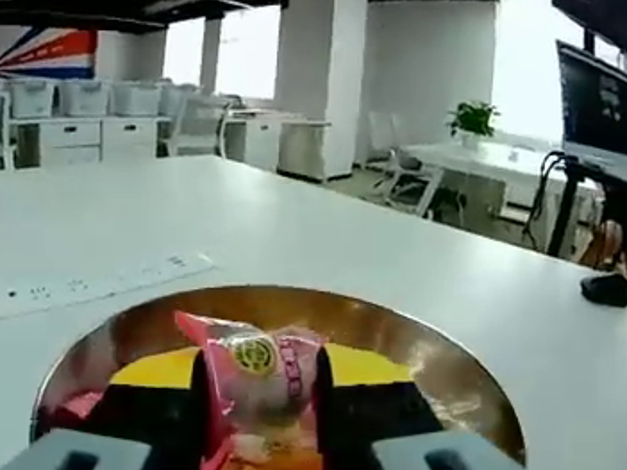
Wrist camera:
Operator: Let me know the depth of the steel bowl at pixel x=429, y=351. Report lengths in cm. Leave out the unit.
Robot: 19.8
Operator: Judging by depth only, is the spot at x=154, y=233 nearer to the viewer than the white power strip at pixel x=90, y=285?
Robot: No.
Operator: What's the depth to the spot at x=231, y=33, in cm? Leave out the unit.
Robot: 530.2
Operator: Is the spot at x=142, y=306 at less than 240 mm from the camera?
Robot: Yes.
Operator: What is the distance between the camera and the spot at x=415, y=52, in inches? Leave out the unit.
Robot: 172.6
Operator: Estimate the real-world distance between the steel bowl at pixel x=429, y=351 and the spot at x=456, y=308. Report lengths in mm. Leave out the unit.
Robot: 233
